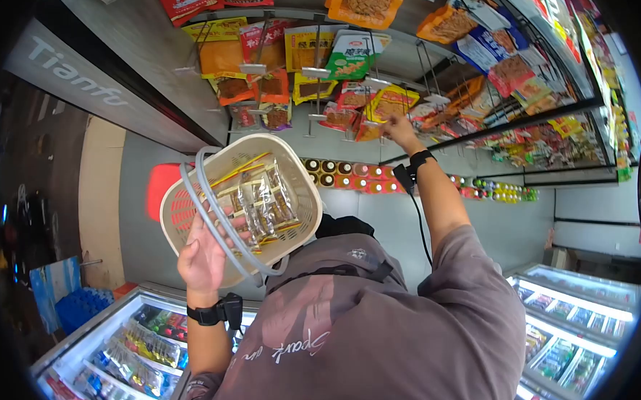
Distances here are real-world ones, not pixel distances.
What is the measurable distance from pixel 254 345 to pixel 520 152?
213.5 cm

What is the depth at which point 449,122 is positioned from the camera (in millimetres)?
1050

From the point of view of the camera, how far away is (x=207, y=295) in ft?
1.009

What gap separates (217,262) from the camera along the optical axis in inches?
13.46

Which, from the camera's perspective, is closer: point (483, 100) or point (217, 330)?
point (217, 330)

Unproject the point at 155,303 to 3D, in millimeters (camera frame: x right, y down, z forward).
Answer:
(-1135, 735, 1098)

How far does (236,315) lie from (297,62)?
71.5cm

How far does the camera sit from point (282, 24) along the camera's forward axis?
0.485 metres

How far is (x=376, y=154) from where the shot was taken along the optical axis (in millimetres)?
1280

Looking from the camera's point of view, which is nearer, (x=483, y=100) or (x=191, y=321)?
(x=191, y=321)

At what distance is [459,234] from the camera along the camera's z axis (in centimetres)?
30.4

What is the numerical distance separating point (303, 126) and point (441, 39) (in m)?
0.883

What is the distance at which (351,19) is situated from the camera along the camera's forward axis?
403 mm

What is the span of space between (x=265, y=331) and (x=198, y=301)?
124 mm

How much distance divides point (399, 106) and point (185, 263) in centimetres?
100.9

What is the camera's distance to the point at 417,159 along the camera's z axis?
0.457 m

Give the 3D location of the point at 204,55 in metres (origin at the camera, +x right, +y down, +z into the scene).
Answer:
(-0.403, -0.500, 0.571)

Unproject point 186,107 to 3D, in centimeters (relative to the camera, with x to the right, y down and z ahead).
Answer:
(-44.7, -30.4, 59.0)

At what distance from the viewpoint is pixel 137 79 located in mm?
325

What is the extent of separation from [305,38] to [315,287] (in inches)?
24.44
